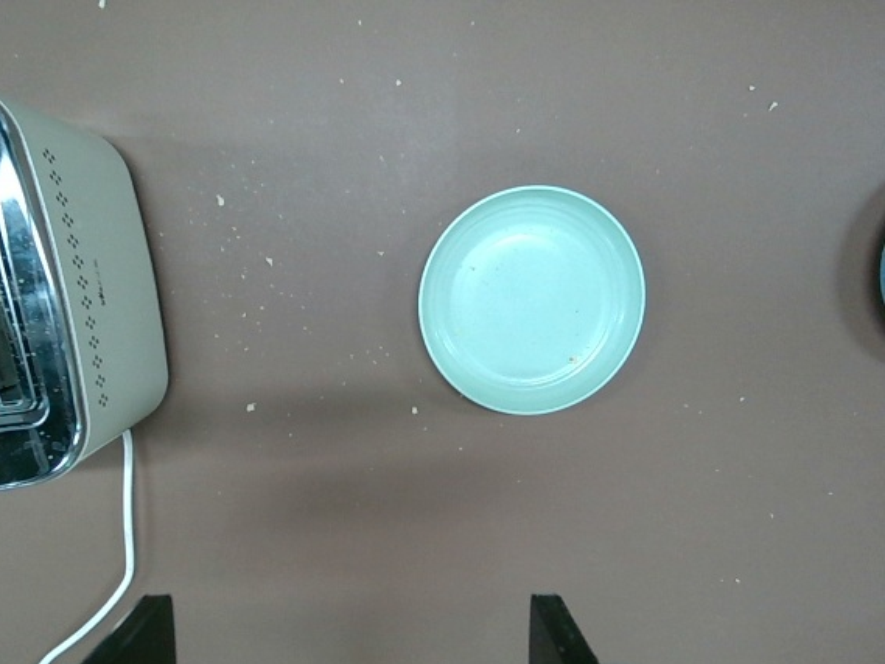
(1) To centre the toaster at column 30, row 349, which direction would be counterproductive to pan, left or right?
Solution: right
(2) For someone being photographed and looking back at this camera, is the toaster at column 30, row 349 on their left or right?
Solution: right
